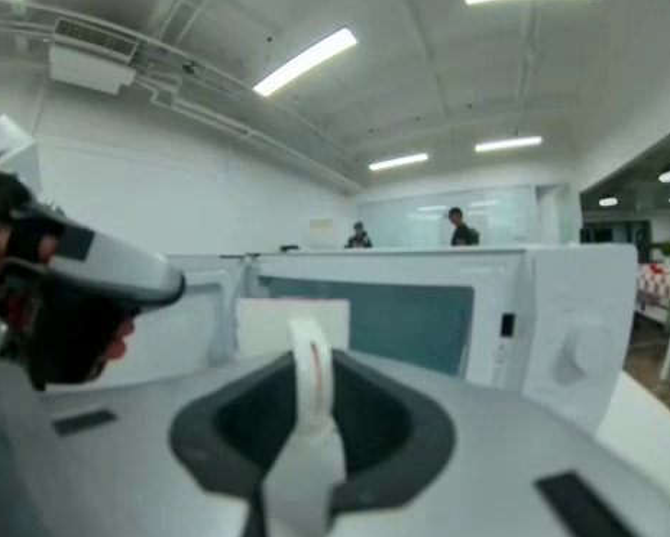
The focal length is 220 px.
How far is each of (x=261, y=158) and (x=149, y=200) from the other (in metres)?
2.133

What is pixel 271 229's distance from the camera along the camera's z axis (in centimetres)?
380.6

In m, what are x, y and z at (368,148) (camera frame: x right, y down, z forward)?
(0.860, -2.909, 4.859)

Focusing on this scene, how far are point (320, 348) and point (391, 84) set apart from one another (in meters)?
4.207

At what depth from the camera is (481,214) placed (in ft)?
13.808

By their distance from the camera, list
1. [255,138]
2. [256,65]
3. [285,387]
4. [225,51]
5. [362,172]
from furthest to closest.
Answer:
[362,172] > [255,138] > [256,65] > [225,51] > [285,387]

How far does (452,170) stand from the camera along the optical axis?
179.96 inches

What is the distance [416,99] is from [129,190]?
4.740m

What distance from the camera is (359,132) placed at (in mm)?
4423

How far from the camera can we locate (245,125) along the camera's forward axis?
2.615 meters

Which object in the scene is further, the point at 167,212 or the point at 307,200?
the point at 307,200

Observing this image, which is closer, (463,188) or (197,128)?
(197,128)

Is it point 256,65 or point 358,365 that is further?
point 256,65

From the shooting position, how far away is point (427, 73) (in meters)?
2.505

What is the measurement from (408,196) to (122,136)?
5744mm

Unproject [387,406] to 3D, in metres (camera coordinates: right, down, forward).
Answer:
(0.019, 0.049, 0.071)

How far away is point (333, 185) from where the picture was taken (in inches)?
209.66

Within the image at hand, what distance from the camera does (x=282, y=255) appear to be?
0.282m

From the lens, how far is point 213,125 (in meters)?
2.417

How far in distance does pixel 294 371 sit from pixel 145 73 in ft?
11.103

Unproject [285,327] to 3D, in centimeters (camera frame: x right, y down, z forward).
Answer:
(-2.7, 3.3, 11.8)

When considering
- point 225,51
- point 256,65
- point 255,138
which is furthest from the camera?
point 255,138

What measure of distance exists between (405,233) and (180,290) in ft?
17.900
